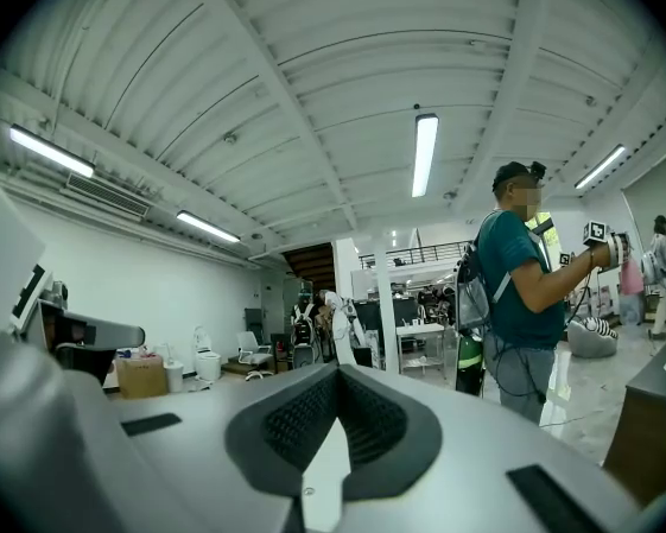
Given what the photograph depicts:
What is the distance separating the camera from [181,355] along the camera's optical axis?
2.582m

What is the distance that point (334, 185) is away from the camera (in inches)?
85.49

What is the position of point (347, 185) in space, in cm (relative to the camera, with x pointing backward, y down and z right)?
(-244.2, -114.9, 19.4)

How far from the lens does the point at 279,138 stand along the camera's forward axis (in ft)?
5.215

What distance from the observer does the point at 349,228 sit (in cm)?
344.5

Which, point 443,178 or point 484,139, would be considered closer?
point 484,139

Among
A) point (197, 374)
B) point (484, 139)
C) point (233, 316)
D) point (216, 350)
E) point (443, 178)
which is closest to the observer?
point (484, 139)

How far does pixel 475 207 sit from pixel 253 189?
3820mm

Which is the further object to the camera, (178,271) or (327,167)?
(178,271)

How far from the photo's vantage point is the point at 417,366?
2376 mm

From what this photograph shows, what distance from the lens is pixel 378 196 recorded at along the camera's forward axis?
2.655 meters

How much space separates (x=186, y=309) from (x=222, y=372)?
4.792 ft

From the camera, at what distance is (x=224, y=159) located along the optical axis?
1717 millimetres

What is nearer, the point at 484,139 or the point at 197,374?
the point at 484,139

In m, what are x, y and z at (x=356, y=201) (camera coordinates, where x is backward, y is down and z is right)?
(-2.638, -0.994, 0.353)

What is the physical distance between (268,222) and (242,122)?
6.570 ft

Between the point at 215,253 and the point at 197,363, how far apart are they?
7.230 ft

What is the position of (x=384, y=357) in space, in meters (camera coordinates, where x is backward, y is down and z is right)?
(-2.839, 1.603, 0.889)

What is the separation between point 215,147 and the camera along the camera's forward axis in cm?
153.0

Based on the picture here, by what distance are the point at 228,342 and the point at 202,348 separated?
0.835 m

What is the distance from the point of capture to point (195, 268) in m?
3.324

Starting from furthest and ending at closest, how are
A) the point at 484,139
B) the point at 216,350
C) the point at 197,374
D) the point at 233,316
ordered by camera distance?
the point at 233,316 → the point at 216,350 → the point at 197,374 → the point at 484,139

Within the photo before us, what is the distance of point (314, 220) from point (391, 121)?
218.6cm
